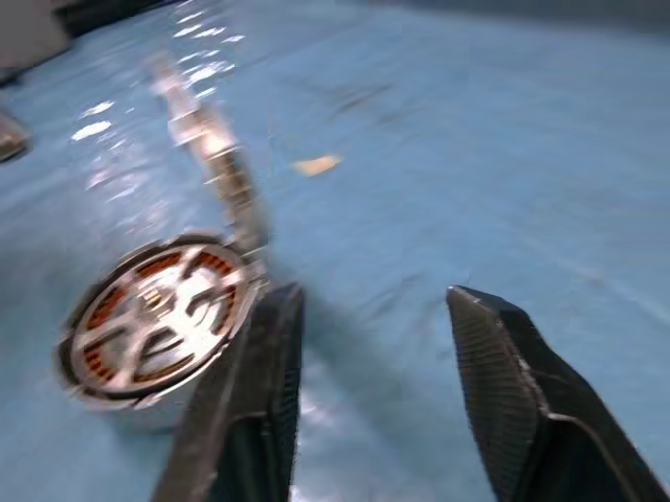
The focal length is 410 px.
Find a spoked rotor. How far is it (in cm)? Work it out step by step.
Location: (158, 315)
Edge pixels: (85, 398), (228, 245)
Apparent span = √((228 - 85)² + (398 - 245)²) = 209 px
Real span ≈ 8.8 cm
Distance = focal length · real span / apparent span = 410 · 8.8 / 209 = 17.3 cm
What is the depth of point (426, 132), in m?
0.30
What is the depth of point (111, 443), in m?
0.18
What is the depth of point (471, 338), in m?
0.09
